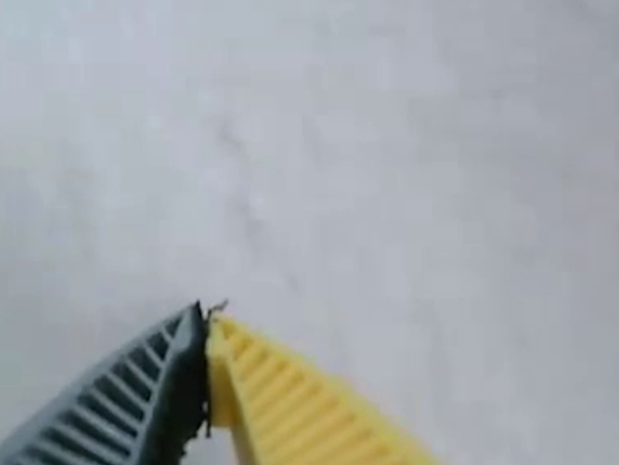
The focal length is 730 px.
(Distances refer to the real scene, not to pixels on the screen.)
How far are pixel <197, 394> and pixel <398, 82> from each other? A rough figure will do. Tell me briefly.
Around 9 centimeters, point to point.
Work out whether pixel <125, 189> or pixel <197, 394> is the more distant one. Tell me briefly.
Pixel <125, 189> is farther.
quick check: pixel <73, 446> or pixel <363, 57> closer to cam? Tell me briefly.
Pixel <73, 446>.
How far does pixel <507, 368> lie from the point of view of this shot? A rough figure will do. Tell me briefly.
I'd say 15 centimeters.
